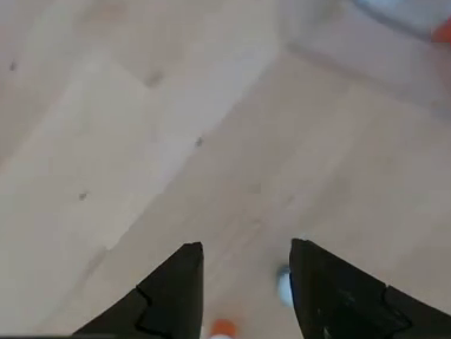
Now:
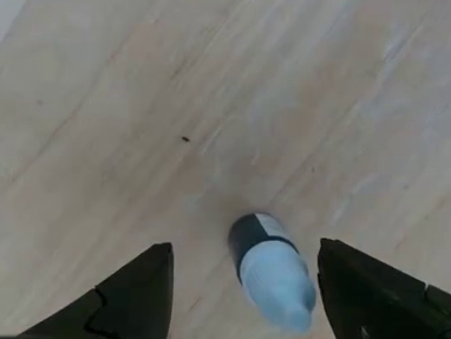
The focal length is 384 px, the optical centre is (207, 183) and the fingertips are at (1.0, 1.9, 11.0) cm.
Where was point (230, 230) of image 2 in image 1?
[276, 270]
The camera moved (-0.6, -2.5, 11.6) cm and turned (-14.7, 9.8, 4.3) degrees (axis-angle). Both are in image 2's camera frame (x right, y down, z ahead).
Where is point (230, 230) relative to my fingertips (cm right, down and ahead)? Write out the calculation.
In image 1: (276, 270)
Lens distortion: small
With the camera's turn undone = (276, 270) rotated by (14.7, -9.8, -4.3) degrees = (211, 167)
Disparity in y = 167 - 230 = -63 px
Pixels from centre = 167 - 183 = -16 px
Depth = (focal length × move down - pixels from centre × move ahead) / disparity = (384 × (-2.5) - (-16) × 11.6) / (-63) = (-960 - (-185.6)) / (-63) = -774.4 / (-63) = 12.3 cm
Right of the camera = (x - centre x) × depth / focal length = (230 - 207) × 12.3 / 384 = 0.7 cm
Down from the camera = (y - centre y) × depth / focal length = (230 - 183) × 12.3 / 384 = 1.5 cm
Offset = (right, down, depth) - fingertips = (0.7, 1.5, 12.3) - (1.0, 1.9, 11.0) = (-0.3, -0.4, 1.3) cm
Would the fingertips close on that exact spot? maybe
